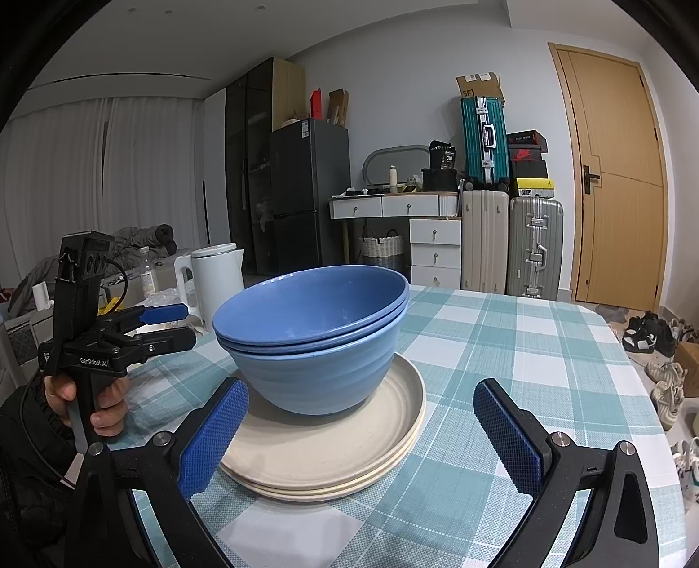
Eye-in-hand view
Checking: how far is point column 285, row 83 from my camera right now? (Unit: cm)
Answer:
241 cm.
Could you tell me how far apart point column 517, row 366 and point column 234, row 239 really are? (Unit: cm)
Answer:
346 cm.
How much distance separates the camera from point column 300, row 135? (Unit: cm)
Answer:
222 cm.
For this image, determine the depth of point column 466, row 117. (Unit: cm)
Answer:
160 cm.
